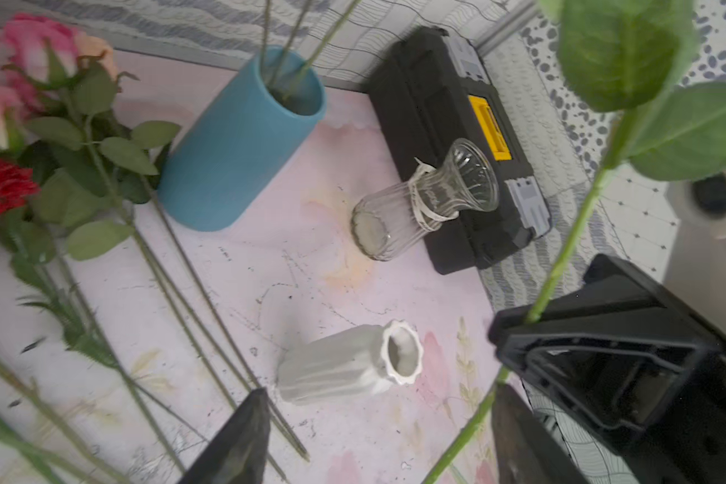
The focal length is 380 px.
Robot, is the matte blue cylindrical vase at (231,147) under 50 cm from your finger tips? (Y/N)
Y
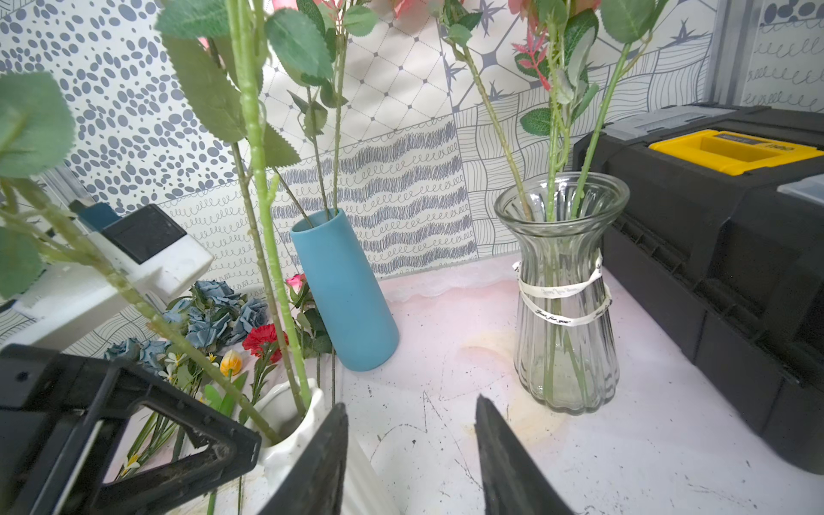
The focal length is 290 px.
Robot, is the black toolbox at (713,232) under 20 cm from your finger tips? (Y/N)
N
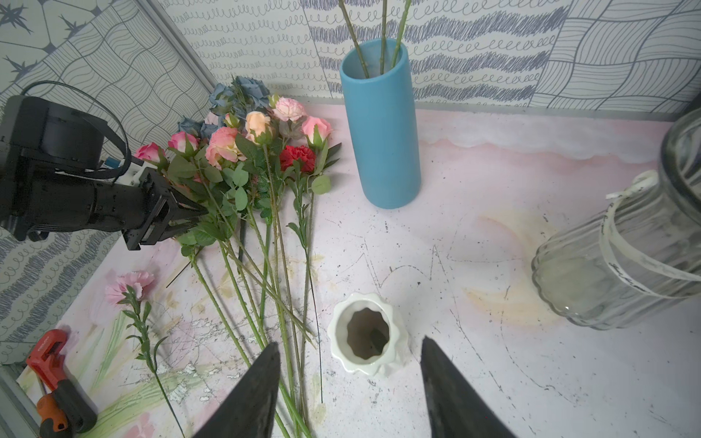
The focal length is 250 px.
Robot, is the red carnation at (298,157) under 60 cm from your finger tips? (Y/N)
Y
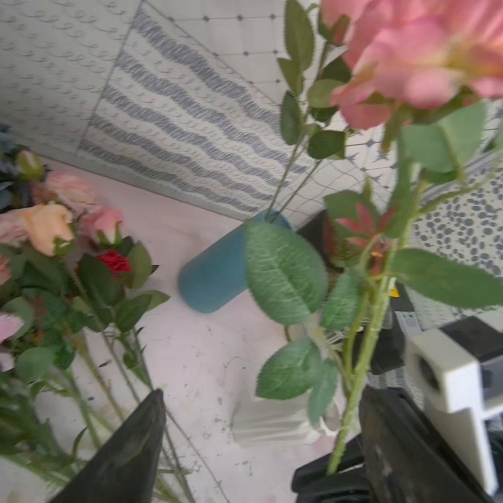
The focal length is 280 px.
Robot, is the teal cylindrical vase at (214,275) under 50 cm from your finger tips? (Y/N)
Y
